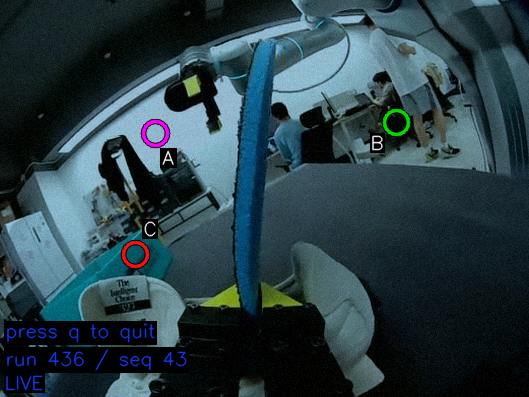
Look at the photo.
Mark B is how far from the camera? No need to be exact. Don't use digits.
two hundred seventy-six centimetres
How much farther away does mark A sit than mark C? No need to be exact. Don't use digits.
two hundred thirty-four centimetres
